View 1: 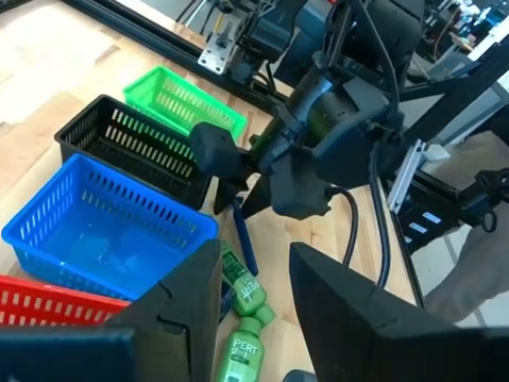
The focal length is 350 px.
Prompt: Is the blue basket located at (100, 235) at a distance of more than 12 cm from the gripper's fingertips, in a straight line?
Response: Yes

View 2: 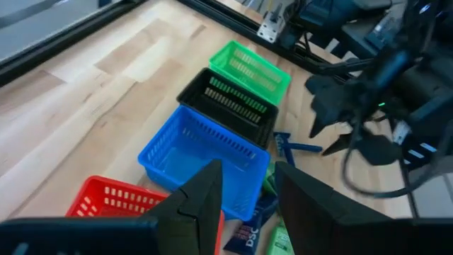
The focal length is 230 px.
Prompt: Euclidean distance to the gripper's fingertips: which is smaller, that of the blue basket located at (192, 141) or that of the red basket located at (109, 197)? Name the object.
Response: red basket

